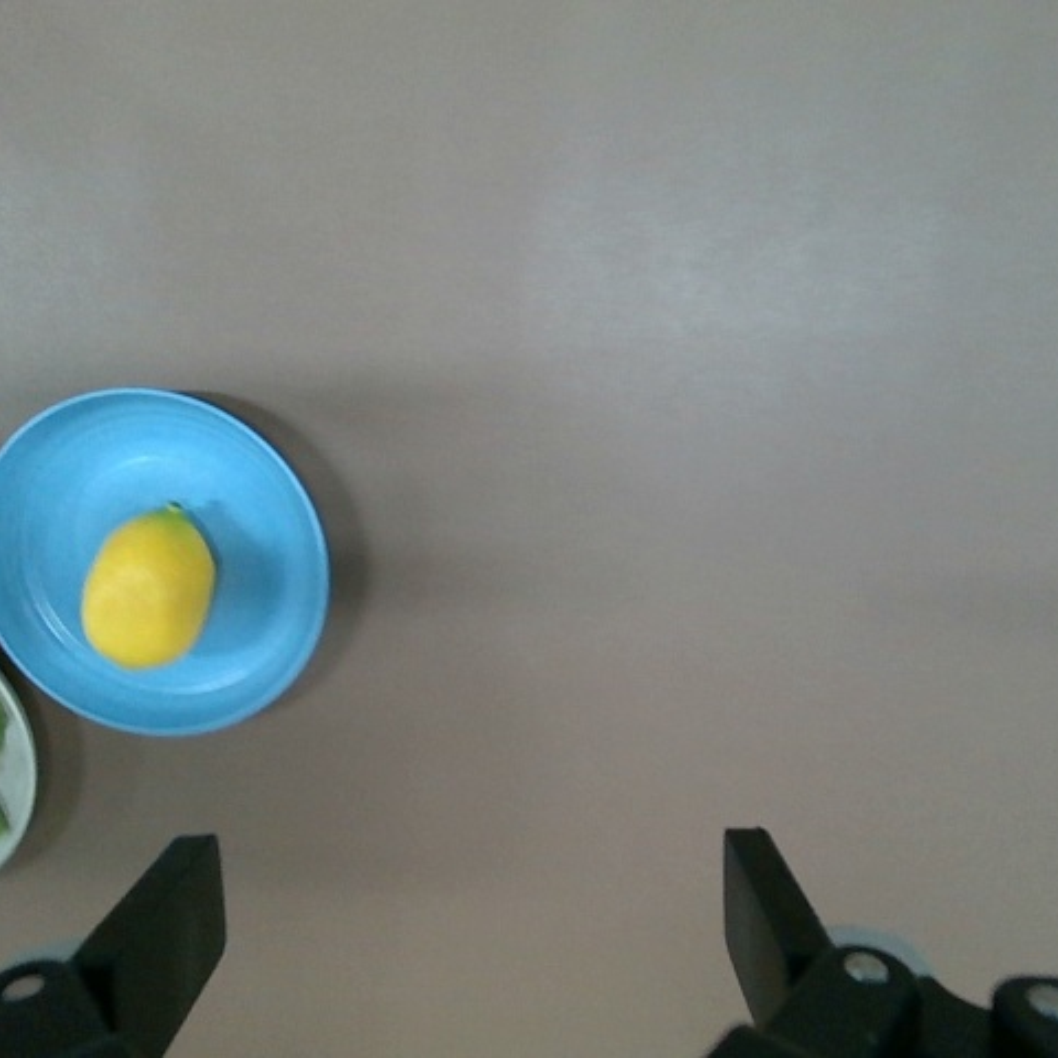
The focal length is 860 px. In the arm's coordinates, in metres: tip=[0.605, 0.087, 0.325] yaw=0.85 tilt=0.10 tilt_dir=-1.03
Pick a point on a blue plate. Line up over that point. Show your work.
Blue plate: at (102, 457)
Spot straight below the gripper: (525, 514)
Error right in the picture: about -0.235 m
Error up in the picture: about 0.036 m
Picture right, in the arm's axes = (cos(yaw), sin(yaw)) = (cos(0.85), sin(0.85)) = (0.660, 0.751)
Picture up, in the arm's axes = (-sin(yaw), cos(yaw)) = (-0.751, 0.660)
Move = error right * picture right + error up * picture up = -0.235 * (0.660, 0.751) + 0.036 * (-0.751, 0.660) = (-0.182, -0.153) m
New position = tip + move = (0.605, 0.087) + (-0.182, -0.153) = (0.423, -0.066) m
Distance to move = sqrt((-0.182)^2 + (-0.153)^2) = 0.238 m
Lined up to begin with (within 0.02 m)? 0.238 >= 0.02, so no
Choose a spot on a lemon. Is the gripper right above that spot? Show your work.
Lemon: at (146, 594)
Spot straight below the gripper: (525, 514)
Error right in the picture: about -0.191 m
Error up in the picture: about -0.027 m
Picture right, in the arm's axes = (cos(yaw), sin(yaw)) = (cos(0.85), sin(0.85)) = (0.660, 0.751)
Picture up, in the arm's axes = (-sin(yaw), cos(yaw)) = (-0.751, 0.660)
Move = error right * picture right + error up * picture up = -0.191 * (0.660, 0.751) + (-0.027) * (-0.751, 0.660) = (-0.106, -0.161) m
New position = tip + move = (0.605, 0.087) + (-0.106, -0.161) = (0.499, -0.074) m
Distance to move = sqrt((-0.106)^2 + (-0.161)^2) = 0.193 m
Lined up (within 0.02 m)? 0.193 >= 0.02, so no
